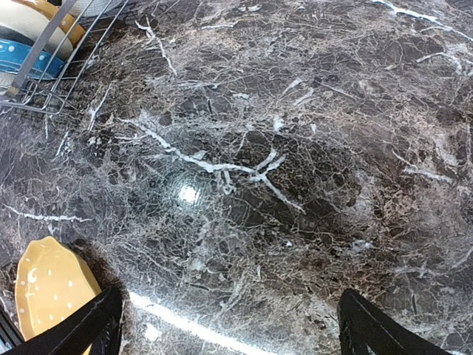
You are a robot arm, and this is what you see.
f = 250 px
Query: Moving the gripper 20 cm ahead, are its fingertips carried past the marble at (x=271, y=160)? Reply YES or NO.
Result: YES
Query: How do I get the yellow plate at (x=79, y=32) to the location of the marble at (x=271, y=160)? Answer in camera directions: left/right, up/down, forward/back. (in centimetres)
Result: right 26.9, down 21.2 and back 9.8
